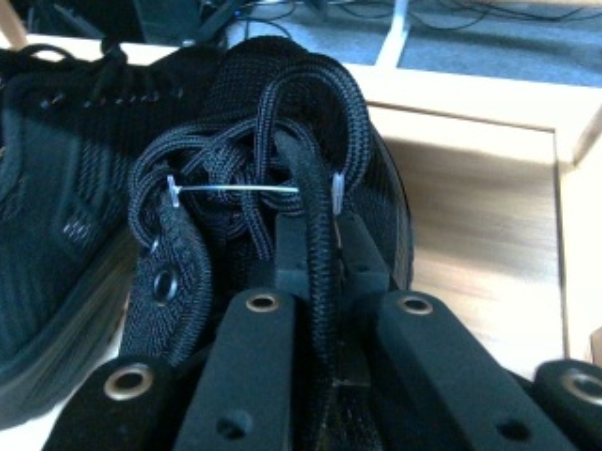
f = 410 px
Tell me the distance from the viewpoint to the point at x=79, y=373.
18.9 centimeters.
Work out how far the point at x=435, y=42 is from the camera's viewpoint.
152.1 centimeters.
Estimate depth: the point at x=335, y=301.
7.9 centimeters.
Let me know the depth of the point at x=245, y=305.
7.5 centimeters.
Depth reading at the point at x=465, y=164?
27.8 centimeters.
